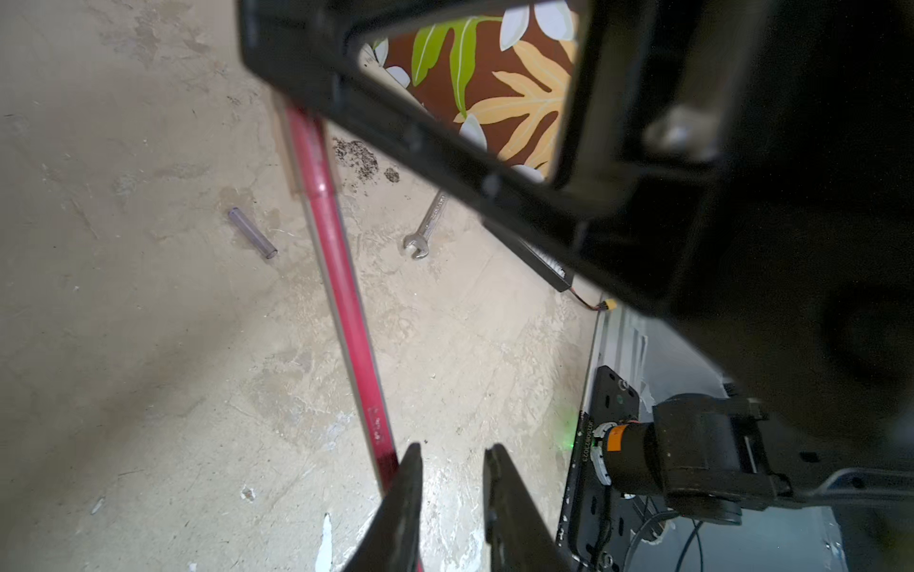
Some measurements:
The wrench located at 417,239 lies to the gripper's left.
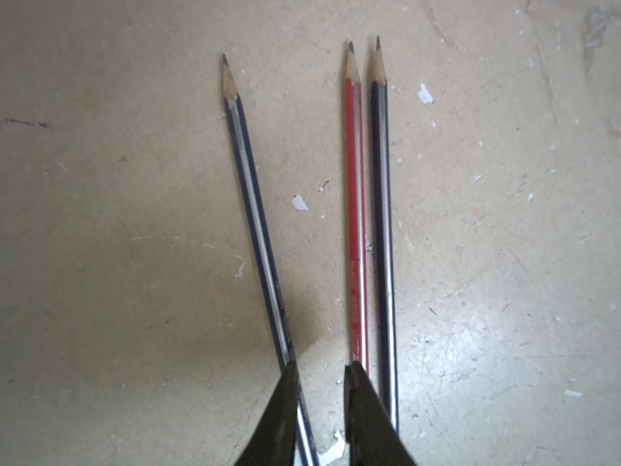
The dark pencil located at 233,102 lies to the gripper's left.
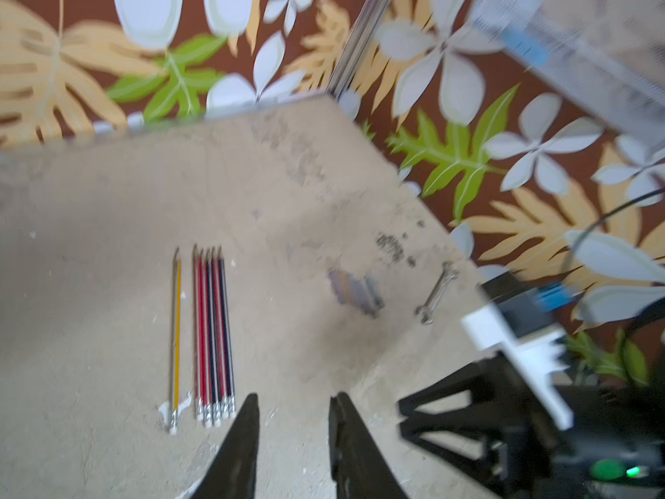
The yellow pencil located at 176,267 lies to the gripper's left.
